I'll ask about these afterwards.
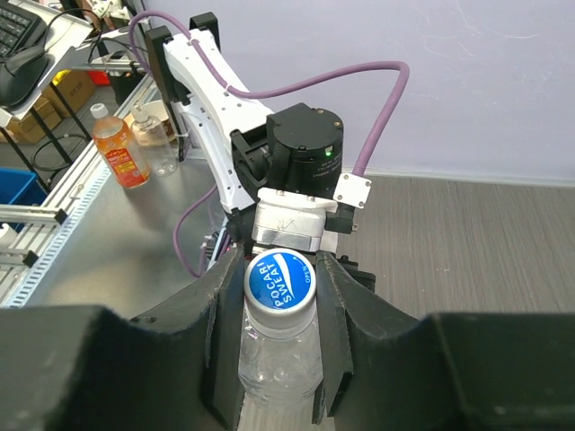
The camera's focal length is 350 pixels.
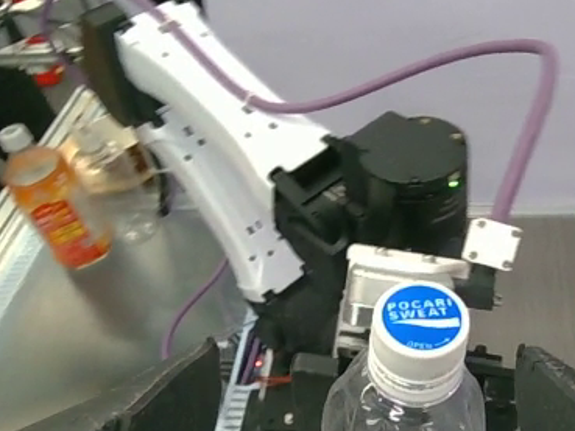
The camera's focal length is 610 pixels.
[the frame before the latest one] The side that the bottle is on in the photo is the left.
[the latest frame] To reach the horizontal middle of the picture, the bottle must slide left.
